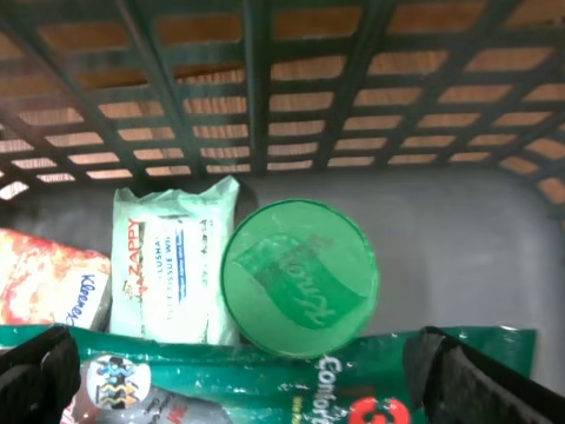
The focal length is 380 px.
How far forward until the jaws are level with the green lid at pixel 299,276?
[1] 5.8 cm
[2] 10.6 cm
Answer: 1
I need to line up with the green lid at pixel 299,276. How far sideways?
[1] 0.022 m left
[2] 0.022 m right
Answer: 2
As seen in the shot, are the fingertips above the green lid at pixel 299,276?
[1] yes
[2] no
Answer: 2
